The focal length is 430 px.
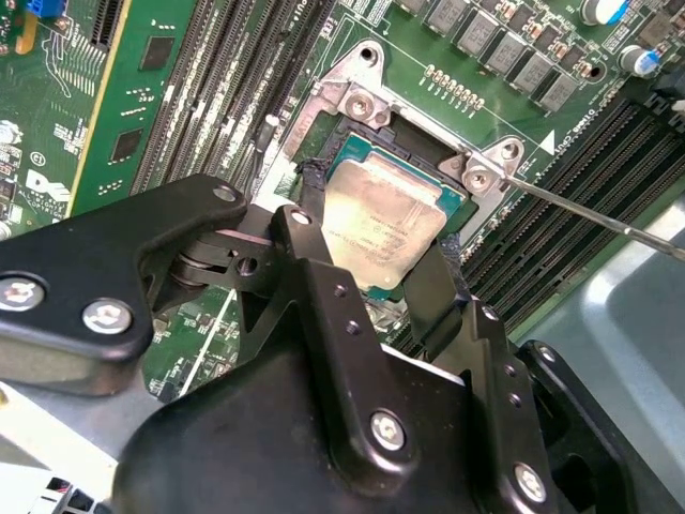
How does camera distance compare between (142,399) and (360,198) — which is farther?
(360,198)

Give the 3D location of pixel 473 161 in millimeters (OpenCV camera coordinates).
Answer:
(43, -31, 138)

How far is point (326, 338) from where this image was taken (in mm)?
73

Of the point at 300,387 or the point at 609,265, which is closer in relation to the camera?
the point at 300,387

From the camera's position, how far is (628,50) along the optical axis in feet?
0.403

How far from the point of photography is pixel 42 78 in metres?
0.134

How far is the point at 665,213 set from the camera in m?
0.153

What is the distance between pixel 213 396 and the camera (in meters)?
0.061

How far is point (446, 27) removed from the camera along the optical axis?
11.9 centimetres

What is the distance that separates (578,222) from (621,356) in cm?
4.8

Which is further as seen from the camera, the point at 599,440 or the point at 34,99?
the point at 34,99

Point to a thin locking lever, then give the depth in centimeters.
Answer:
(598, 218), 10.2 centimeters

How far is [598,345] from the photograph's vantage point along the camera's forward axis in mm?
154

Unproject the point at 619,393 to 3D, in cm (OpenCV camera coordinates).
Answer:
(9.2, 4.6, 13.9)

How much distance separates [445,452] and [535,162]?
10.8 cm

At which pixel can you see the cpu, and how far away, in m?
[381,218], 0.142 m

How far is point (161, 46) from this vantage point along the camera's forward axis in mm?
113

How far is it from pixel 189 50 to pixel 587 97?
122 mm

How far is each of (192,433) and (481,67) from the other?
124 millimetres
